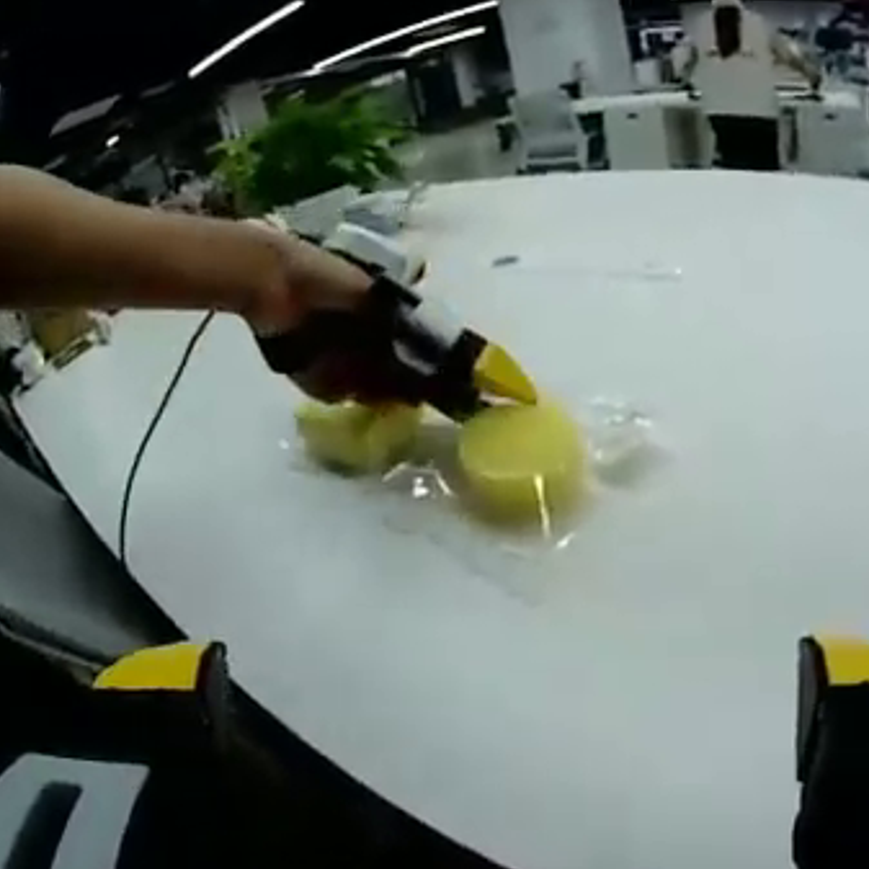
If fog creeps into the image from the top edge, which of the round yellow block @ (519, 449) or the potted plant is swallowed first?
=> The potted plant
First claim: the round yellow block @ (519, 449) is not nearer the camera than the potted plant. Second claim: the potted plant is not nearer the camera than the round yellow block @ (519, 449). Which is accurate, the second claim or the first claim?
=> The second claim
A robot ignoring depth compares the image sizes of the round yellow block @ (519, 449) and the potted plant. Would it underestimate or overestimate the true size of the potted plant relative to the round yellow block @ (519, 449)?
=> Underestimate
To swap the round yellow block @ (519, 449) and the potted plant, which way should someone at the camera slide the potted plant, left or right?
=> Right
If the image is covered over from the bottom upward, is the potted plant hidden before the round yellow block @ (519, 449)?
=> No
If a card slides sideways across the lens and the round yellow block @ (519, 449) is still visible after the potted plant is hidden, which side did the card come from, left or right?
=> Left
